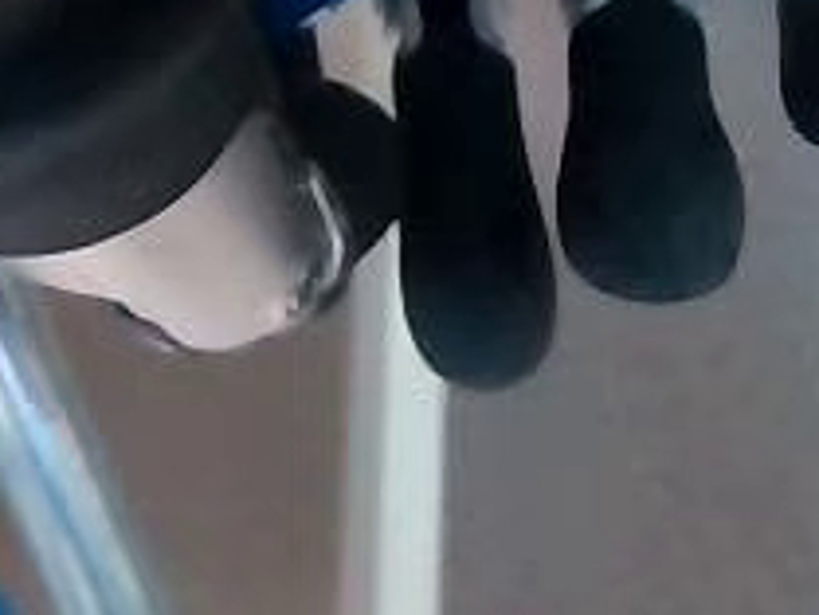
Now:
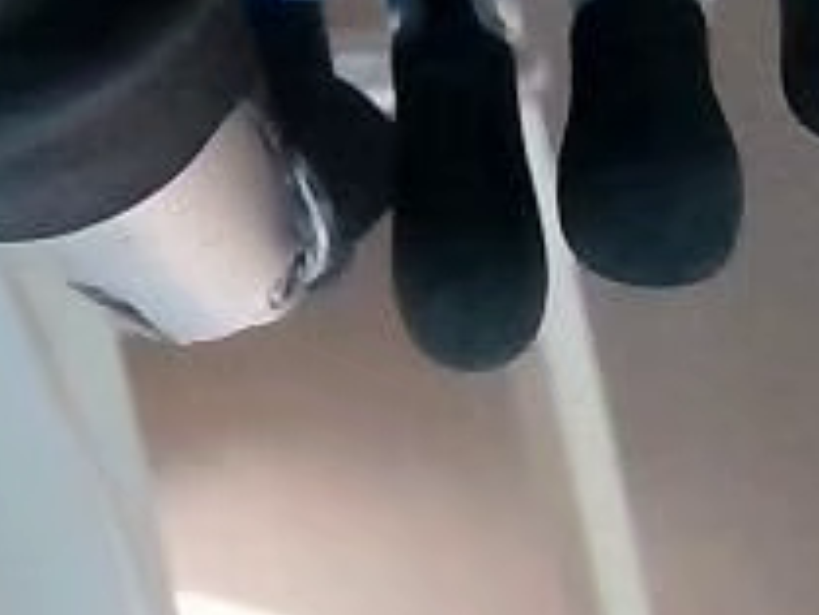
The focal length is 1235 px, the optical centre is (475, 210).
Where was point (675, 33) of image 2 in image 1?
on the gripper
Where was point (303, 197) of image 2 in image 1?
on the gripper
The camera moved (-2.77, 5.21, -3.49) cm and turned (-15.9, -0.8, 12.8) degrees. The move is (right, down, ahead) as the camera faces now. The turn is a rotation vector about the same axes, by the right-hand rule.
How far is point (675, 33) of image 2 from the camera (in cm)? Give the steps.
In image 1: it moves with the camera, so can't triangulate
Estimated depth ≈ 13.0 cm
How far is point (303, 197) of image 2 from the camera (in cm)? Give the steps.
In image 1: it moves with the camera, so can't triangulate
Estimated depth ≈ 11.2 cm
